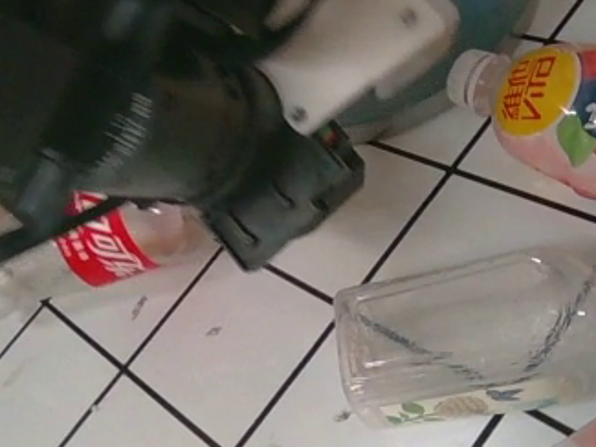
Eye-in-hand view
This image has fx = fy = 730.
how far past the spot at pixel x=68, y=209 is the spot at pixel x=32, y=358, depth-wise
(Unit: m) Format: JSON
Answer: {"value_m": 0.261}
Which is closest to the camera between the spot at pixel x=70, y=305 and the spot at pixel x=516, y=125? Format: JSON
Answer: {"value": "spot at pixel x=516, y=125"}
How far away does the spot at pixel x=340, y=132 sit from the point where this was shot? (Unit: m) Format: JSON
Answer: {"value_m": 0.316}
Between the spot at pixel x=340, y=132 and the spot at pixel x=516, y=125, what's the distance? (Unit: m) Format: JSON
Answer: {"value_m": 0.093}
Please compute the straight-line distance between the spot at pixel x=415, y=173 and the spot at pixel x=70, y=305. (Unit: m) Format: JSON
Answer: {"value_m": 0.241}
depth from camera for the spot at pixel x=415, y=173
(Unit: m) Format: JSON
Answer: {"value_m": 0.428}
